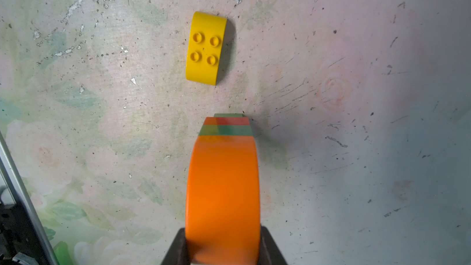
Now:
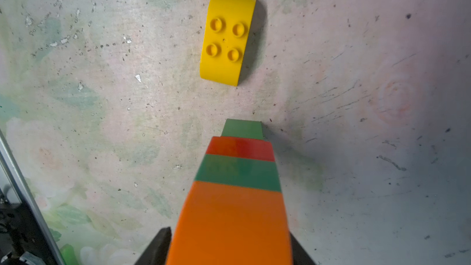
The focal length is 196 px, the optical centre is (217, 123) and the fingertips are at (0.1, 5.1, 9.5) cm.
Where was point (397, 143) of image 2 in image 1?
[339, 126]
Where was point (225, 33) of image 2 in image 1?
[204, 44]
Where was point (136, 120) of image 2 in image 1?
[131, 117]
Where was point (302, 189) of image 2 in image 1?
[272, 168]
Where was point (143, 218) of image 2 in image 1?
[136, 207]
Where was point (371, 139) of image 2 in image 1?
[319, 123]
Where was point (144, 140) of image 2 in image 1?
[138, 134]
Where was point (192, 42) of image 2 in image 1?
[178, 51]
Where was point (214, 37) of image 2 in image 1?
[196, 47]
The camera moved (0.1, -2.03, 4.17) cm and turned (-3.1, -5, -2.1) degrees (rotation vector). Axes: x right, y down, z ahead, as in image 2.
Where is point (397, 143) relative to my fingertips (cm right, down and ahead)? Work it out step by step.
Match in image 1: (339, 126)
Lens distortion: small
With the camera's turn undone = (339, 126) rotated by (3.1, 5, 2.1) degrees = (364, 120)
Disparity in x = 364 − 397 = -33 px
Pixels from centre = 364 − 217 = 147 px
Depth = (focal length × move right − pixels from centre × move ahead) ÷ disparity = (196 × 0.1 − 147 × 4.17) ÷ (-33) = (19.6 − 612.99) ÷ (-33) = -593.39 ÷ (-33) = 18.0 cm
Right of the camera = (x − centre x) × depth ÷ focal length = (397 − 217) × 18.0 ÷ 196 = 16.5 cm
Down from the camera = (y − centre y) × depth ÷ focal length = (143 − 123) × 18.0 ÷ 196 = 1.8 cm
Offset = (right, down, depth) − fingertips = (16.5, 1.8, 18.0) − (0.1, 5.1, 9.5) = (16.4, -3.3, 8.5) cm
Between the fingers? no
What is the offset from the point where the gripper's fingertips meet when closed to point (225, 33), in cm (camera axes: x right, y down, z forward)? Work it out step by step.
Match in image 1: (204, 44)
Lens distortion: small
With the camera's turn undone = (204, 44) rotated by (3.1, 5, 2.1) degrees = (224, 31)
Disparity in y = 31 − 33 = -2 px, too small to triangulate
Estimated depth ≈ 14.4 cm
Right of the camera ≈ 0.5 cm
Down from the camera ≈ -6.1 cm
Offset = (right, down, depth) − fingertips = (0.5, -6.1, 14.4) − (0.1, 5.1, 9.5) = (0.4, -11.2, 4.9) cm
Between the fingers? no
